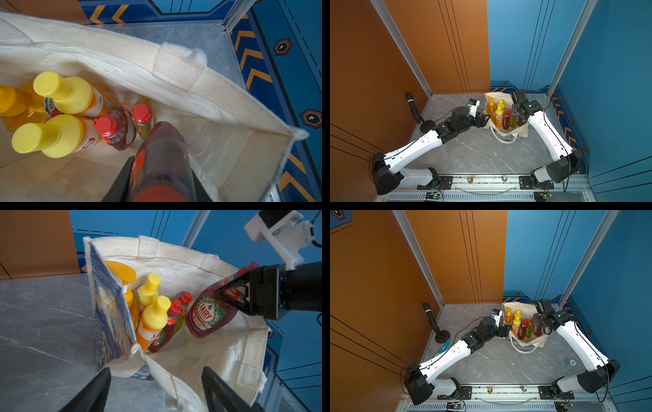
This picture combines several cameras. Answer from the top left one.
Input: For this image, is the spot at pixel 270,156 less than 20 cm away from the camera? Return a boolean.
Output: True
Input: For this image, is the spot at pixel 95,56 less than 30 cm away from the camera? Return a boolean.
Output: True
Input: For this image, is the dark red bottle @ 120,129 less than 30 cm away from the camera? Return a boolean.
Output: True
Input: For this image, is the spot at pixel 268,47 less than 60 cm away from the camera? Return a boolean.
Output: True
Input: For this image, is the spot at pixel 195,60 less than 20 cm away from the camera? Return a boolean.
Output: True
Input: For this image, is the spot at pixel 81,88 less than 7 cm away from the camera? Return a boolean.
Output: False
